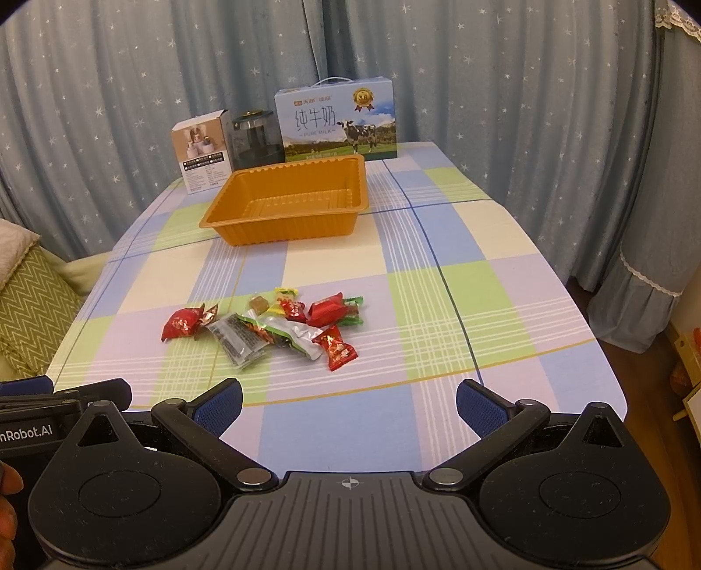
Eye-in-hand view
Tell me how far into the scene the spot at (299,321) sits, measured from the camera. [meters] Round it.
0.38
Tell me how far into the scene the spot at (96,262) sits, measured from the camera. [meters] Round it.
0.96
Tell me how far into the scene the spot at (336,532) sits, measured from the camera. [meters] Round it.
0.04
